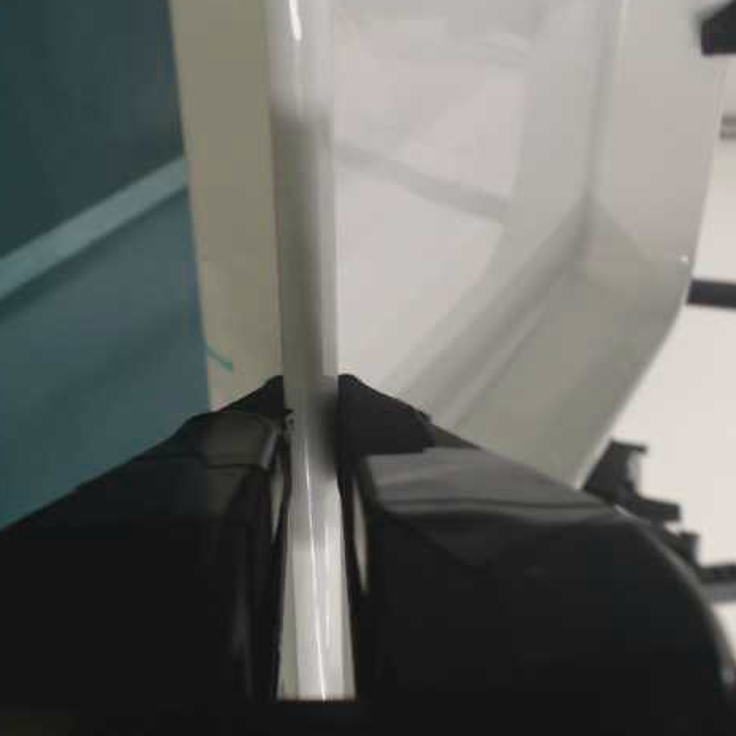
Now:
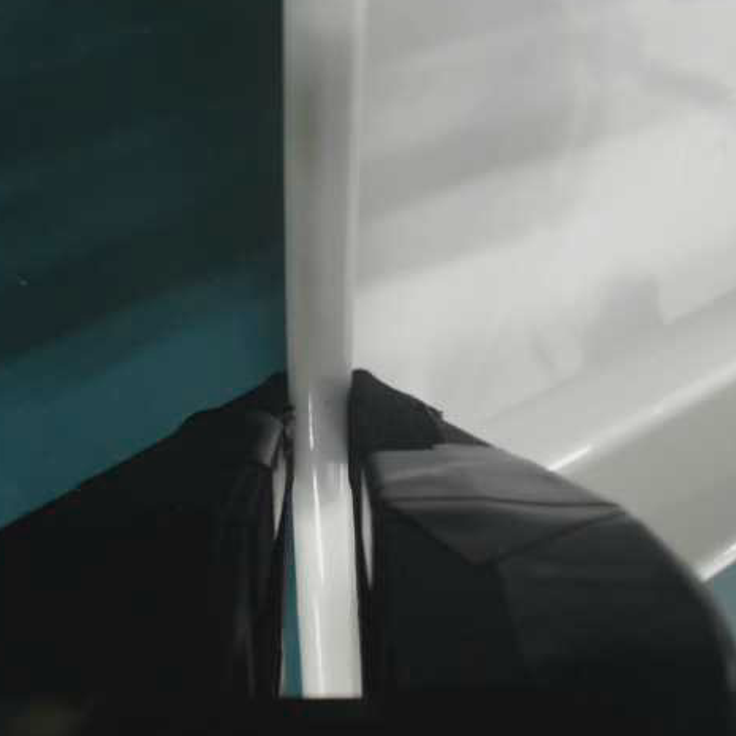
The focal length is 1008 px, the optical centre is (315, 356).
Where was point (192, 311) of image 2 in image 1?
out of view
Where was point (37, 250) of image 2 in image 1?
out of view
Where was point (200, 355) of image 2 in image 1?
out of view
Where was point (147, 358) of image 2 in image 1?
out of view
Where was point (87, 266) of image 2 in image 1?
out of view
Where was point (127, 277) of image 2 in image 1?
out of view
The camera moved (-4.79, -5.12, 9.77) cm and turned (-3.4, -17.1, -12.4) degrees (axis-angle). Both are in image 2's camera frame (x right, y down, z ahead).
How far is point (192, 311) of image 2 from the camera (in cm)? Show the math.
In image 1: out of view, so can't triangulate
Depth ≈ 17.0 cm
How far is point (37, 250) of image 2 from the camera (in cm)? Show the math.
In image 1: out of view, so can't triangulate
Depth ≈ 15.2 cm
